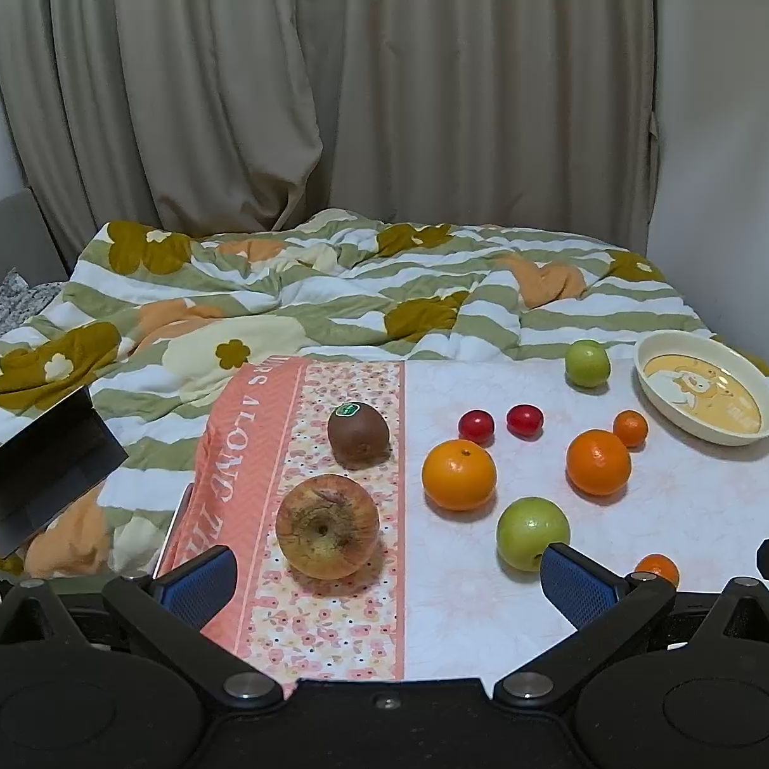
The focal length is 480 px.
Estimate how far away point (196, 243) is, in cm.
105.0
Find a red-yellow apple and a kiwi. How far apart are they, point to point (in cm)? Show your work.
Red-yellow apple: at (327, 527), depth ≈ 30.6 cm
Kiwi: at (359, 435), depth ≈ 40.2 cm
Difference across the image ≈ 6.3 cm
Depth difference = 40.2 - 30.6 = 9.6 cm
Straight-line distance = sqrt(difference across the image^2 + depth difference^2) = sqrt(6.3^2 + 9.6^2) = 11.5 cm
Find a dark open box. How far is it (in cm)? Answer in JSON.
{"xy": [42, 476], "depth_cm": 68.3}
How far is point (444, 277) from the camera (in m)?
1.069
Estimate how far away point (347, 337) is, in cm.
89.8
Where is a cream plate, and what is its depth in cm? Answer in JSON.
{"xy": [764, 413], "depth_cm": 42.9}
